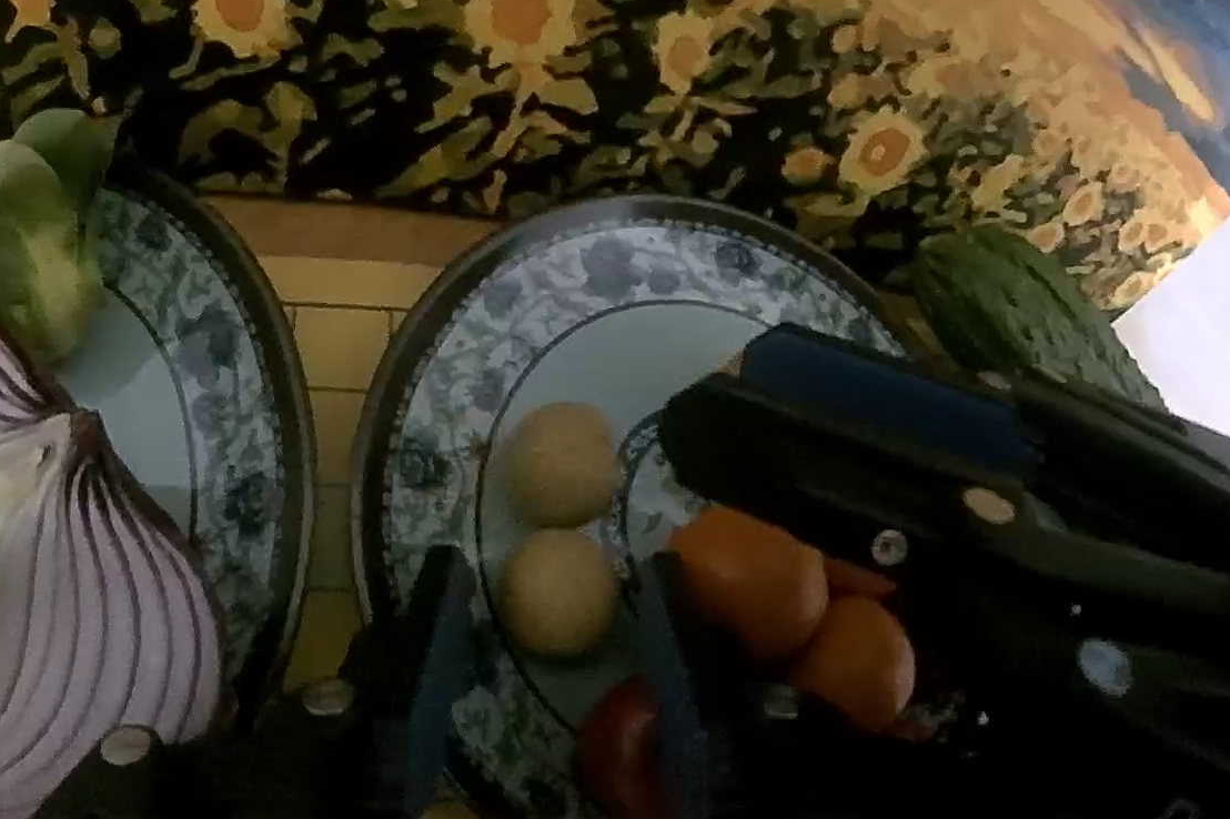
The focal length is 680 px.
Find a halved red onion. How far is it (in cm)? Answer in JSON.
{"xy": [18, 600], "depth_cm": 6.8}
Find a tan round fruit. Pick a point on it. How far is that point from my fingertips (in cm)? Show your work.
Where the fingertips would meet: at (543, 570), depth ≈ 13.1 cm
Tan round fruit: at (561, 586), depth ≈ 12.3 cm
Forward = object depth - fingertip depth = 12.3 - 13.1 = -0.8 cm
Right of the fingertips ≈ 0.3 cm
Down from the fingertips ≈ 0.1 cm
Total distance = √(forward² + right² + down²) = √((-0.8)² + 0.3² + 0.1²) = 0.9 cm
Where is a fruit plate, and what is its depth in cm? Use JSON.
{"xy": [610, 305], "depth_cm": 17.3}
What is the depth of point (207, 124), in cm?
14.6
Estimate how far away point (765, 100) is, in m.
0.158
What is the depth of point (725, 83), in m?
0.153
